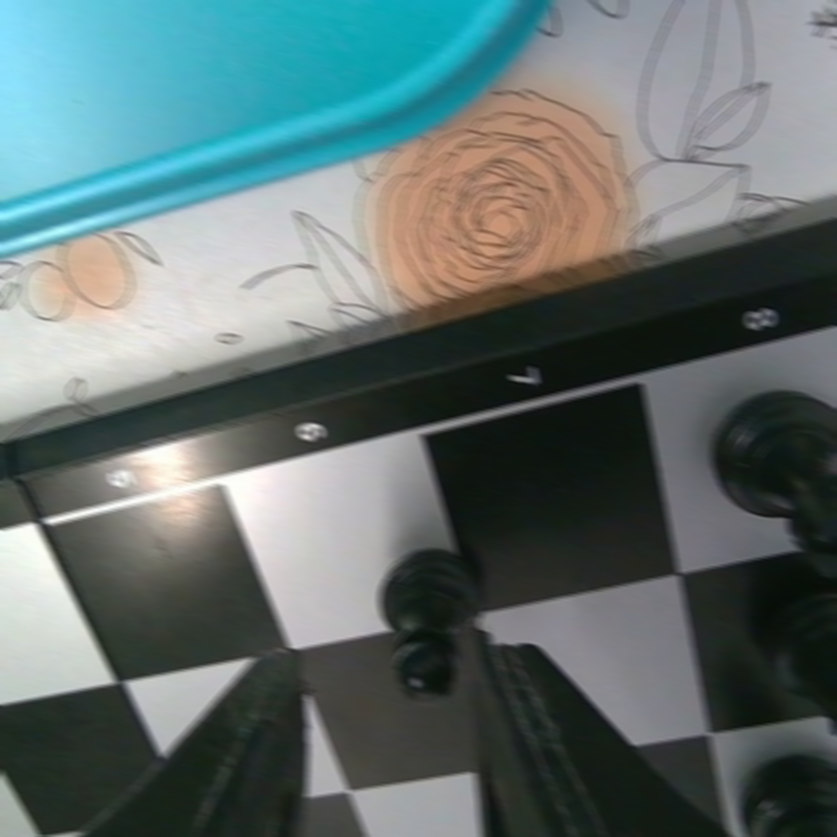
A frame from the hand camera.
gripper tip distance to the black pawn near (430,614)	1.6 cm.
